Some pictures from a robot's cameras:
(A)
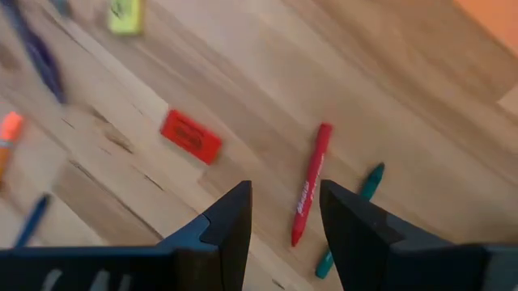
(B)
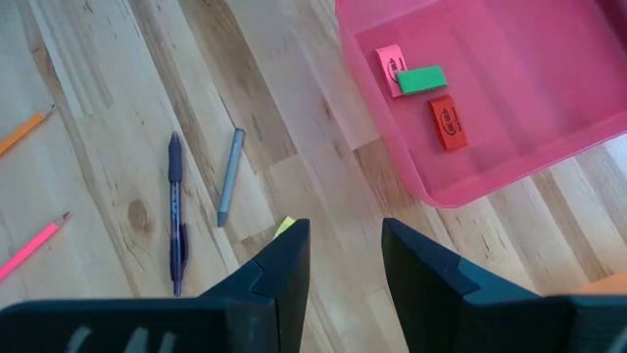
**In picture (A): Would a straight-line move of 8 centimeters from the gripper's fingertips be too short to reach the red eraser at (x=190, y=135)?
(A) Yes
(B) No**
A

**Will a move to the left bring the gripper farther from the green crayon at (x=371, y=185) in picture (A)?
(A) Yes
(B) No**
A

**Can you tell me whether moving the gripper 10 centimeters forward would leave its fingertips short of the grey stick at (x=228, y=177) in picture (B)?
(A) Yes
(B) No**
A

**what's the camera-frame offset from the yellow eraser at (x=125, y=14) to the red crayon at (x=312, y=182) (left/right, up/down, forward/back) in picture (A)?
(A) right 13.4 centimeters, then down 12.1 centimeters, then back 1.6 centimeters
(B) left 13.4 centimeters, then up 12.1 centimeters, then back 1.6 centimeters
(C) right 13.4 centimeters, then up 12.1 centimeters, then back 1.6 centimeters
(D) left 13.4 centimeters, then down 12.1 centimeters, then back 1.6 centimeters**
A

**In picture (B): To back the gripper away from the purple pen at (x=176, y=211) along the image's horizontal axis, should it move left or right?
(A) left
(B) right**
B

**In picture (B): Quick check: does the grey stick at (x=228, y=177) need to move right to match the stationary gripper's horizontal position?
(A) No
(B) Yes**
B

